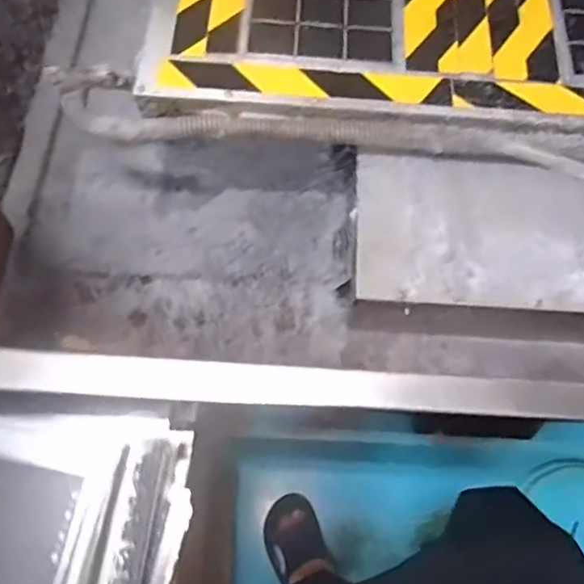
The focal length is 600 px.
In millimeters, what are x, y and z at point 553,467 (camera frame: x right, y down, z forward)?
(540, 356, 1259)

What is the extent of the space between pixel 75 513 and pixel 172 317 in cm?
39.3

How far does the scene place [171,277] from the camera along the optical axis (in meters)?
0.797

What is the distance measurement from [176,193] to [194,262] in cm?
11.0

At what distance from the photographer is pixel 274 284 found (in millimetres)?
793

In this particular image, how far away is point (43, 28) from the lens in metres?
0.878

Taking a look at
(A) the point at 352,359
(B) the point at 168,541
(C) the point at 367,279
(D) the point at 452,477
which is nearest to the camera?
(B) the point at 168,541

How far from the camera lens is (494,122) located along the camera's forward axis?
0.654 metres

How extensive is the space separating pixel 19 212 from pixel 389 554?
37.63 inches

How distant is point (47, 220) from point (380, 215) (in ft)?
1.495

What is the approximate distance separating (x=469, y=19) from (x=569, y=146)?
19.7 cm

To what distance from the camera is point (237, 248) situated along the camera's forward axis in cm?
81.1

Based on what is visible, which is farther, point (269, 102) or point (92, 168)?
point (92, 168)

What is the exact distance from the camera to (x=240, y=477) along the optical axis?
1290 mm

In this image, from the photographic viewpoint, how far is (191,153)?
85.0 cm

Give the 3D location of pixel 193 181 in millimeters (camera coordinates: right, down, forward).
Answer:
(-140, -159, 844)

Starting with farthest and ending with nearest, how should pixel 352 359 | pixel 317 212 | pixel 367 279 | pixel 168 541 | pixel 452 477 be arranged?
pixel 452 477, pixel 317 212, pixel 352 359, pixel 367 279, pixel 168 541

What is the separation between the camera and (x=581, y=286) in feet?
2.092

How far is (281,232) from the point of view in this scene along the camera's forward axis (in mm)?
817

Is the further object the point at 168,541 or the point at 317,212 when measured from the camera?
the point at 317,212

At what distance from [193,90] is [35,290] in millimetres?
337

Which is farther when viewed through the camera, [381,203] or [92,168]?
[92,168]

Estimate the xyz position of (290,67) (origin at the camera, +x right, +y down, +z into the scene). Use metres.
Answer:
(-0.002, -0.261, 0.668)
